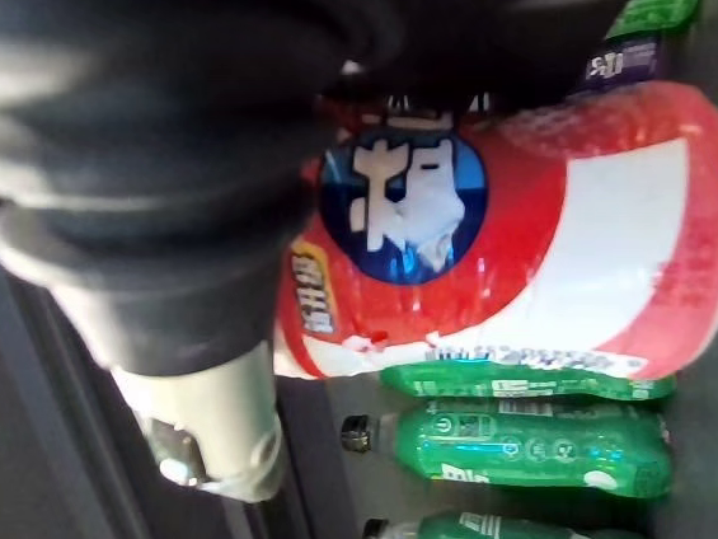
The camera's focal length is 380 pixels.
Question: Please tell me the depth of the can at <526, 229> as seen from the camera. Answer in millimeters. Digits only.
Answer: 76

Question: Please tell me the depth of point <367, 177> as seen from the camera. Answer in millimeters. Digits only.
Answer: 78

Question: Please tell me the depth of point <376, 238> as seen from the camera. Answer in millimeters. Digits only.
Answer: 78

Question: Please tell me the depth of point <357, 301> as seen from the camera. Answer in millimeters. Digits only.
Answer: 83

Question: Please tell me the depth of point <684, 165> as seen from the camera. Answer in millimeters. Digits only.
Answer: 70

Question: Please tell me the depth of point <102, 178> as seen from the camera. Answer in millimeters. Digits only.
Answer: 47

